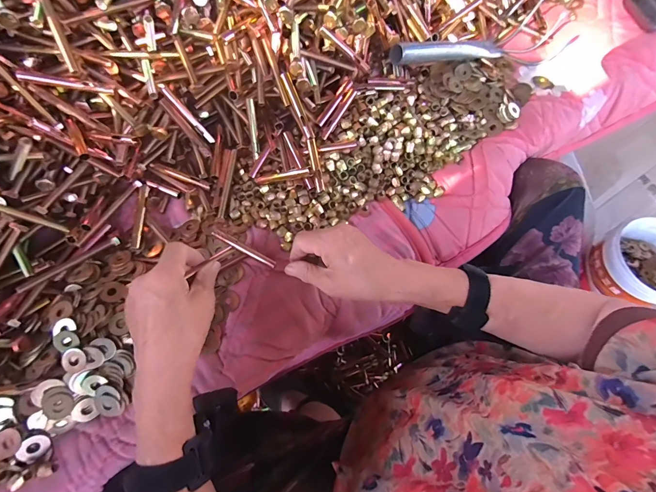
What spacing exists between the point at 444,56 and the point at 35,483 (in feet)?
2.188

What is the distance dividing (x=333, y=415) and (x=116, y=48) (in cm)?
67.0

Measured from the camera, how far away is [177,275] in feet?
0.953

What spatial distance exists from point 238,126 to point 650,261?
3.481 ft

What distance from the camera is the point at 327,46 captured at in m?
0.427

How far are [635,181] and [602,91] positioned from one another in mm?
809

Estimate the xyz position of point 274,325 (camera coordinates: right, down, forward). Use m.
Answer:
(-0.062, 0.093, 0.377)

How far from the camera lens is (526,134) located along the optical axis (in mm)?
460

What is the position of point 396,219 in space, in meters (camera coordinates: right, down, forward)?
(0.091, -0.036, 0.428)

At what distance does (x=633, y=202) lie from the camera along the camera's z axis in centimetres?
103.7

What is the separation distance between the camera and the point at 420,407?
1.111 feet

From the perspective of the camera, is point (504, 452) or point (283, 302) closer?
point (504, 452)

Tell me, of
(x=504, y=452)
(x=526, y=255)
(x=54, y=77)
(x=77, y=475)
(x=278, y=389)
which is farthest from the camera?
(x=278, y=389)

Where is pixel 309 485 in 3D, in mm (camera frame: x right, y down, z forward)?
(-22, 280, 381)

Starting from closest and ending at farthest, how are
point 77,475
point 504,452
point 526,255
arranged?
point 504,452
point 77,475
point 526,255

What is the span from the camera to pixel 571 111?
0.485 metres

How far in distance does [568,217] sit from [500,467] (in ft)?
1.138

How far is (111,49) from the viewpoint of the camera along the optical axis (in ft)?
1.292

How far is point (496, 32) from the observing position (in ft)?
1.754

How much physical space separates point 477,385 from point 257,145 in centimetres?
38.3

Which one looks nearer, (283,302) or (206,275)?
(206,275)

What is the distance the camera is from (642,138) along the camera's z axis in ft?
3.455

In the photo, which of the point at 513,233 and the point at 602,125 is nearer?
the point at 513,233
